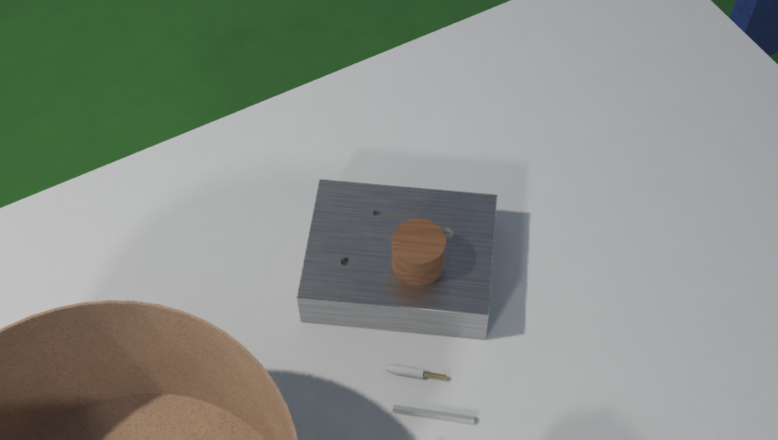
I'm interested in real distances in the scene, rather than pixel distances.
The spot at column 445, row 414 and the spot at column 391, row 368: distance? 5.5 centimetres
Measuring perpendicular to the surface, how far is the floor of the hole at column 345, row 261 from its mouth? 0.6 centimetres
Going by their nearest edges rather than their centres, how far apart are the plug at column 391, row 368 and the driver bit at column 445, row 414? 2.4 centimetres
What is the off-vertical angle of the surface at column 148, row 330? 1 deg
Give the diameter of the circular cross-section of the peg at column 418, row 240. 4.1 centimetres
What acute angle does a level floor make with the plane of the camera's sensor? 35 deg
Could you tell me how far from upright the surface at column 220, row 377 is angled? 2 deg
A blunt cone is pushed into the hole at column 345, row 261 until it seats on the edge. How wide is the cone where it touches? 0.7 centimetres
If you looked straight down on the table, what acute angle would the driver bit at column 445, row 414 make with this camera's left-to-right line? 9 deg
